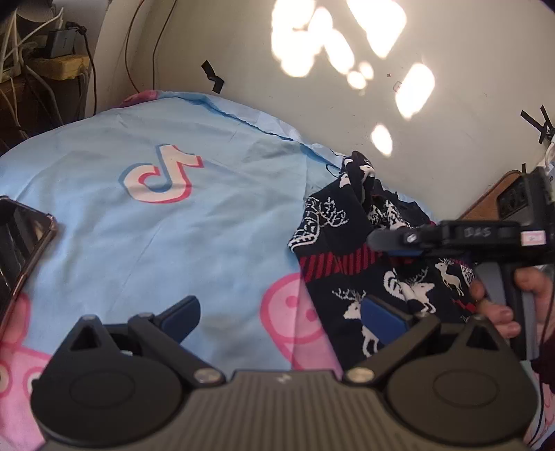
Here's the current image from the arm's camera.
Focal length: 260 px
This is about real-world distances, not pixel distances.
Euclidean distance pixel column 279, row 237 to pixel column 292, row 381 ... 0.188m
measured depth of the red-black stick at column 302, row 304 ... no red-black stick in view
